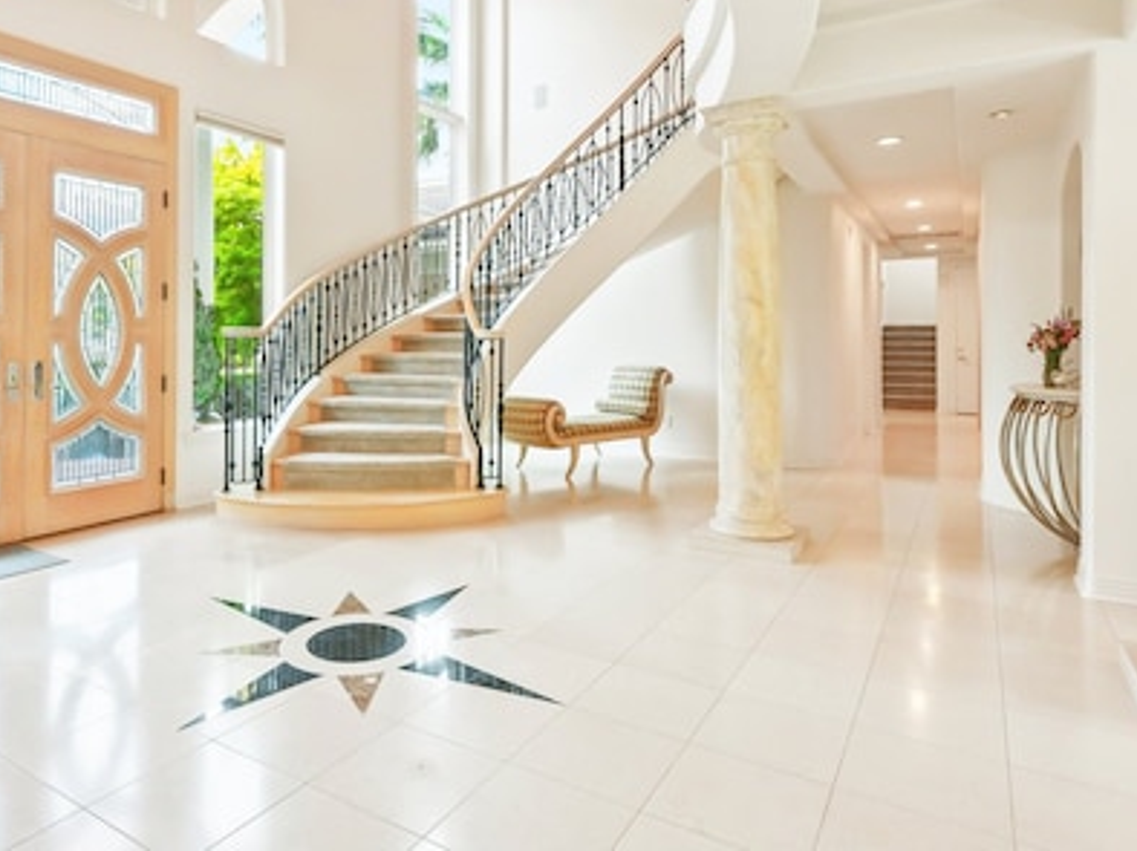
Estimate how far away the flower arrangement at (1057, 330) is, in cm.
509.4
